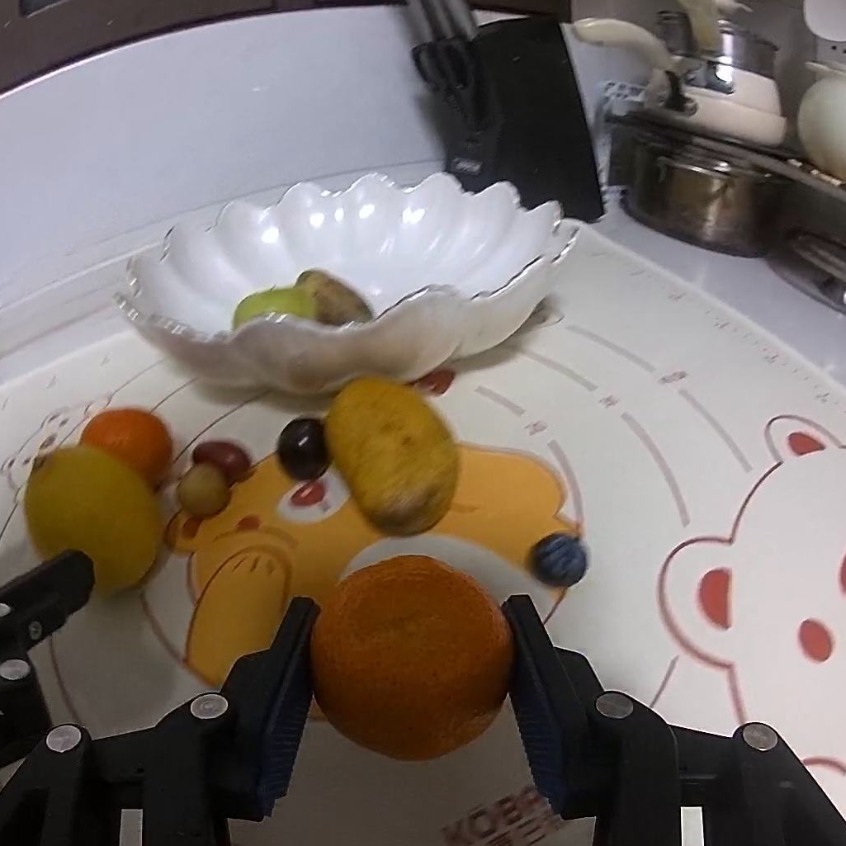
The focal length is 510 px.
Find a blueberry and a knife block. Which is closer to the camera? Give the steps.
Blueberry: pixel (560, 561), depth ~ 17.3 cm
Knife block: pixel (532, 140), depth ~ 39.0 cm
Depths: 17.3 < 39.0
Closer to the camera: blueberry
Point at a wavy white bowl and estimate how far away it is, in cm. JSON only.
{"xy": [450, 271], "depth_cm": 36.1}
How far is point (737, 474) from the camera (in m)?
0.214
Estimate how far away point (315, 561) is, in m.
0.195
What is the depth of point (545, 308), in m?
0.338
